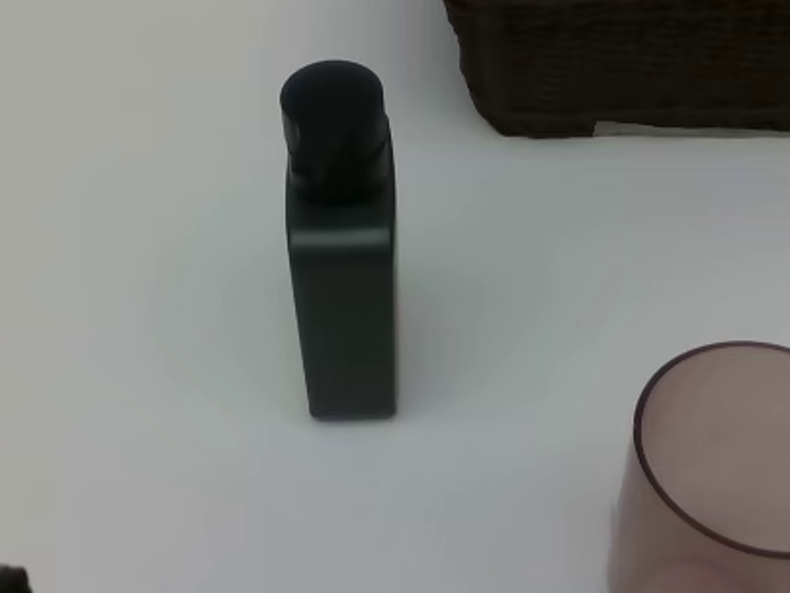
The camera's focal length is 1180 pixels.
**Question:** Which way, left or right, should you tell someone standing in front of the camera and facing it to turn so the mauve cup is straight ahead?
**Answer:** left

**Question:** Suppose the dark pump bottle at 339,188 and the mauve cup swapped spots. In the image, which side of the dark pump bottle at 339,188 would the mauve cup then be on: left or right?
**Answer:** left

